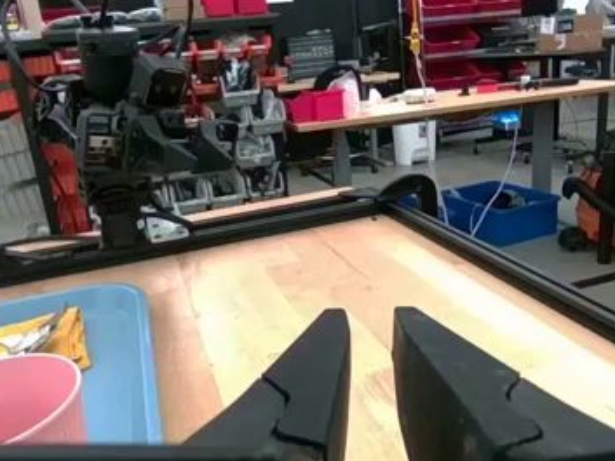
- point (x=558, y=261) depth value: 92.0 in
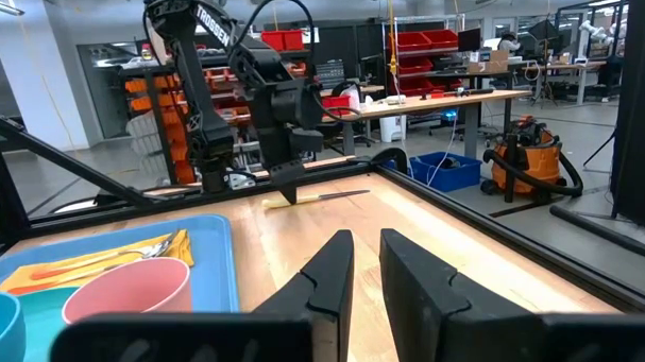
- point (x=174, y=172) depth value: 88.0 in
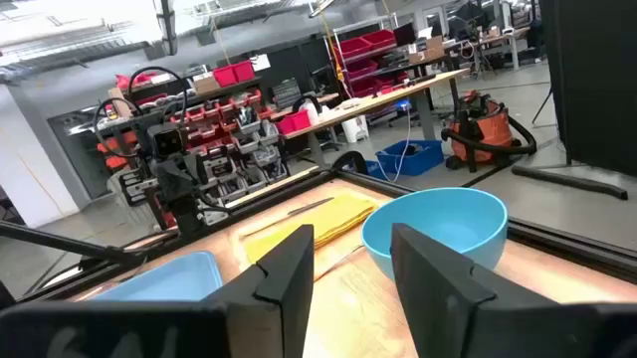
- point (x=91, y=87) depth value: 158.9 in
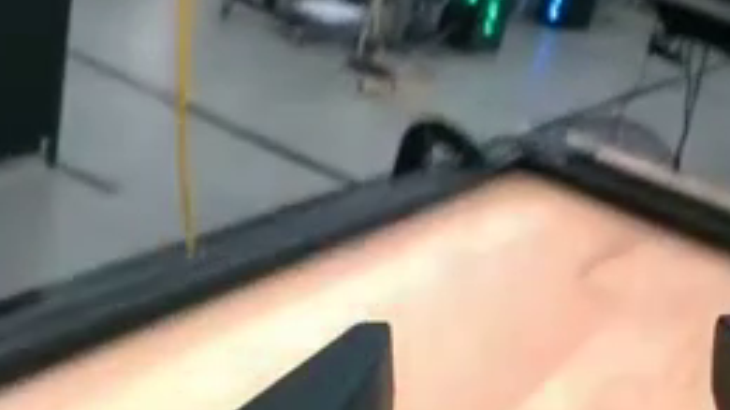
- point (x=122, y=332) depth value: 17.5 in
